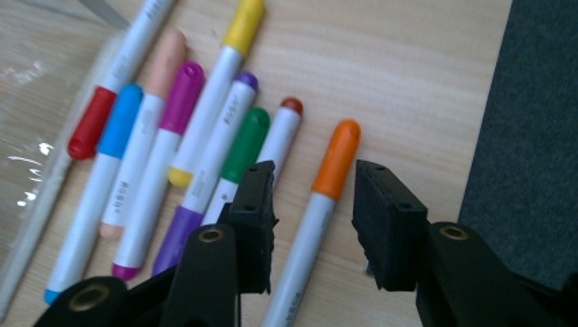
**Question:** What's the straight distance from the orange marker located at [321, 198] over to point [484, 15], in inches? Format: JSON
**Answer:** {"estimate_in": 6.3}

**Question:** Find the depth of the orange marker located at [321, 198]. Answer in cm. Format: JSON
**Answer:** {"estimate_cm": 16.3}

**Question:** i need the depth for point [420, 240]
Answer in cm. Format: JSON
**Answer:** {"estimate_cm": 7.1}

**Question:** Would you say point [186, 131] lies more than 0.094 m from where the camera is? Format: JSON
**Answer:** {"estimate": true}

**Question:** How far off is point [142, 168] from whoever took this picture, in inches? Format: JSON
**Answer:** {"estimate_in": 6.9}

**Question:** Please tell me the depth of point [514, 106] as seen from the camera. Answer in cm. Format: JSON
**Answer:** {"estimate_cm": 82.9}

